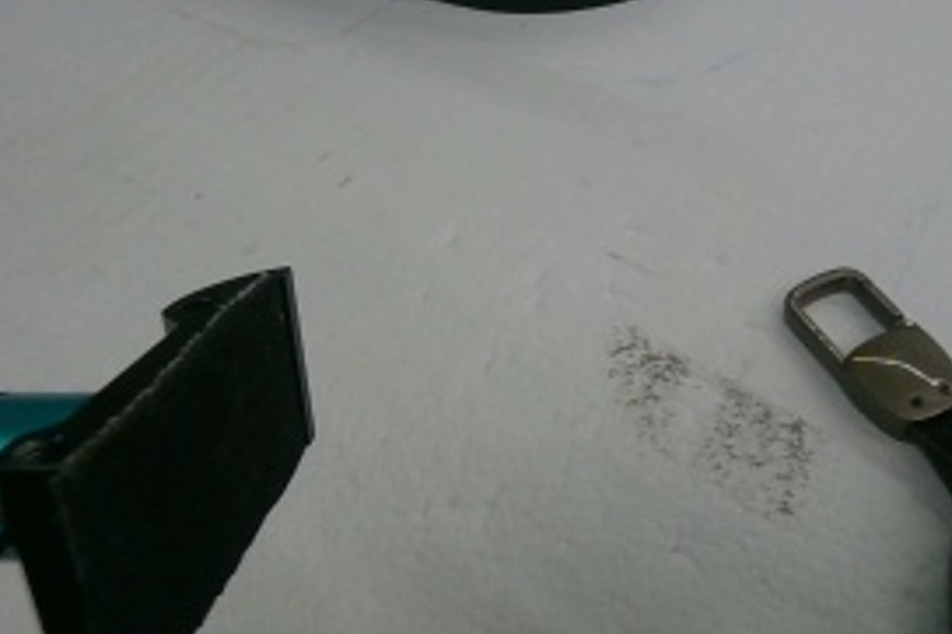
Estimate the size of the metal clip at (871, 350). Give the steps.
Real size: about 4.1 cm
Endpoints: (805, 284), (936, 415)
Size in the image = sqrt((936 - 805)^2 + (415 - 284)^2) = 185 px
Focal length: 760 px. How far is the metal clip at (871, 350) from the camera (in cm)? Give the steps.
Distance from the camera = focal length * real size / size in the image = 760 * 4.1 / 185 = 16.8 cm
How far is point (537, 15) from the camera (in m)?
0.27
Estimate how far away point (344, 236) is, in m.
0.21
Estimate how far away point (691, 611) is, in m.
0.14
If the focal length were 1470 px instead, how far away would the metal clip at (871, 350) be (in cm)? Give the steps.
Distance from the camera = focal length * real size / size in the image = 1470 * 4.1 / 185 = 32.6 cm
